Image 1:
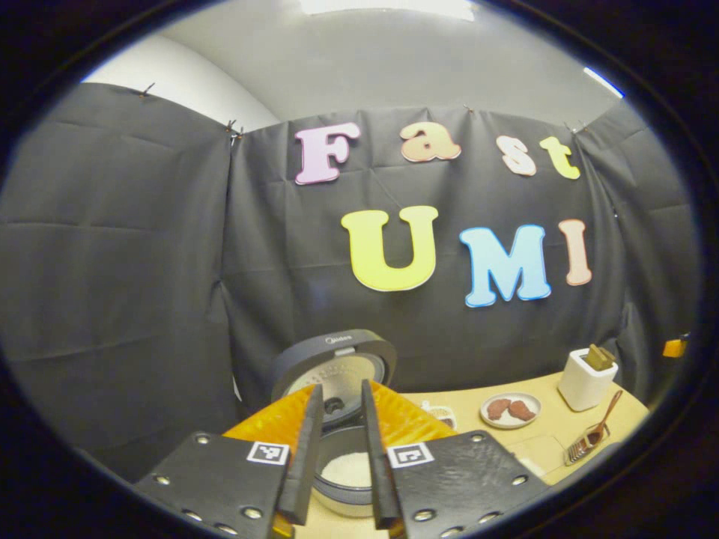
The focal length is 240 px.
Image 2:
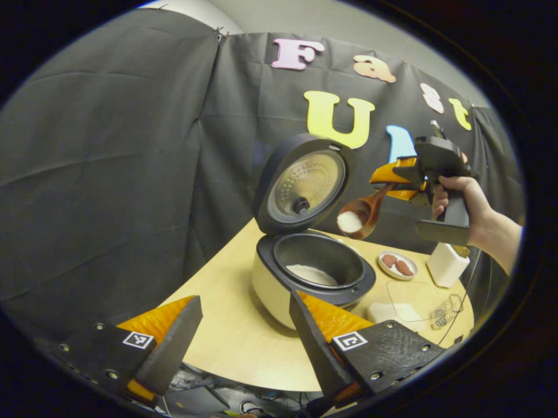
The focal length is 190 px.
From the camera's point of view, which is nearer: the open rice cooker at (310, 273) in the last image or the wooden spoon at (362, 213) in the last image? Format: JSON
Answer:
{"estimate": "wooden spoon"}
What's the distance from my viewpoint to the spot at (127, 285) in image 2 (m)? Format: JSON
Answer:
{"estimate_m": 0.566}
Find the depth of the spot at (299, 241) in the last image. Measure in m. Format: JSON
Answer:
{"estimate_m": 0.466}
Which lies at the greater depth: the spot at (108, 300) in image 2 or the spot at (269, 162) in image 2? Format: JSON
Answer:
{"estimate": "spot at (108, 300) in image 2"}
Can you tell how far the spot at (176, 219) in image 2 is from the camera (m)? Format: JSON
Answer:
{"estimate_m": 0.813}
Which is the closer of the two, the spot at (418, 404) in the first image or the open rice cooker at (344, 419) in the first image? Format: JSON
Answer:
{"estimate": "open rice cooker at (344, 419) in the first image"}
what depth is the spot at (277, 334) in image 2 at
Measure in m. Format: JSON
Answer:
{"estimate_m": 0.318}
